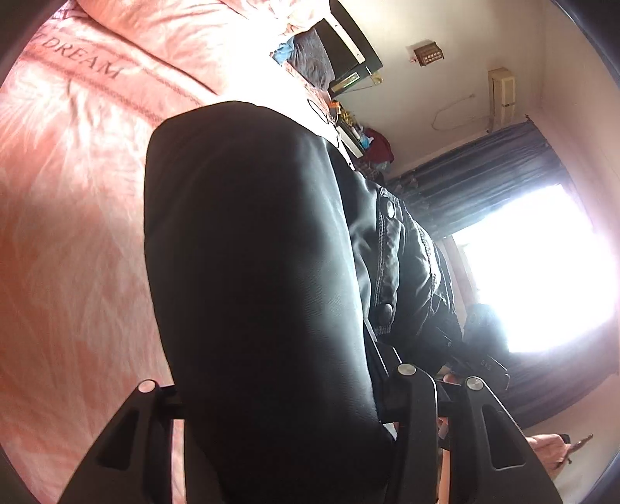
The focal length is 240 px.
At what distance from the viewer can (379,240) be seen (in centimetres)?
16.0

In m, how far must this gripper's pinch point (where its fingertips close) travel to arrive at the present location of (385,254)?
0.075

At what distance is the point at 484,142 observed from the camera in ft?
6.305

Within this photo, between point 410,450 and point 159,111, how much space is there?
0.403 metres

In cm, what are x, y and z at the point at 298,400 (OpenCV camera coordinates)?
(-0.3, 4.1, 6.3)

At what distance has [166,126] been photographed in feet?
0.304

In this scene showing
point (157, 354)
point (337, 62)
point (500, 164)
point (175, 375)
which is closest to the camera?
point (175, 375)

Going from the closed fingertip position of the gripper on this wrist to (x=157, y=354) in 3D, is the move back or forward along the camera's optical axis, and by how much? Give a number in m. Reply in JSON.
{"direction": "forward", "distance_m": 0.028}

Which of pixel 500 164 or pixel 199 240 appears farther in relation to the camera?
pixel 500 164

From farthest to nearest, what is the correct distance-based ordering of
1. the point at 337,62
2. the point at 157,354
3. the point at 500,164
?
the point at 500,164 > the point at 337,62 > the point at 157,354

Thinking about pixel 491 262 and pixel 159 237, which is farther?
pixel 491 262

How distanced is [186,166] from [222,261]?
4.6cm

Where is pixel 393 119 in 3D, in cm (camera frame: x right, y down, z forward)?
(81.3, -138.8, 190.3)

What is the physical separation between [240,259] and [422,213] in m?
2.740

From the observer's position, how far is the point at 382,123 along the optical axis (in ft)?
6.329

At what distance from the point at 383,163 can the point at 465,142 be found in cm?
131.5

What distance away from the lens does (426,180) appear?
94.84 inches

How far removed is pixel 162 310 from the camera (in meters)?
0.073

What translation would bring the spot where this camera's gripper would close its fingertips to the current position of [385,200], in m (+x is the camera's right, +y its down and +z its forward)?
(0.060, -0.084, 0.046)

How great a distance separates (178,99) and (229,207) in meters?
0.362

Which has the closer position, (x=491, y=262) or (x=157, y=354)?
(x=157, y=354)

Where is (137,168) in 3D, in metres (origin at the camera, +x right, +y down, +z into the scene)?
(-0.187, -0.103, 0.194)

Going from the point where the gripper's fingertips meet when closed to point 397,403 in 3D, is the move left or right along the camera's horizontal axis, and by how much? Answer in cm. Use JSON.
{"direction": "right", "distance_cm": 3.2}

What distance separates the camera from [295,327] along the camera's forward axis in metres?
0.071

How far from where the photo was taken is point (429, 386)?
6.9 cm

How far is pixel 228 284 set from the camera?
0.073m

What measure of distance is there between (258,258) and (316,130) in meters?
0.940
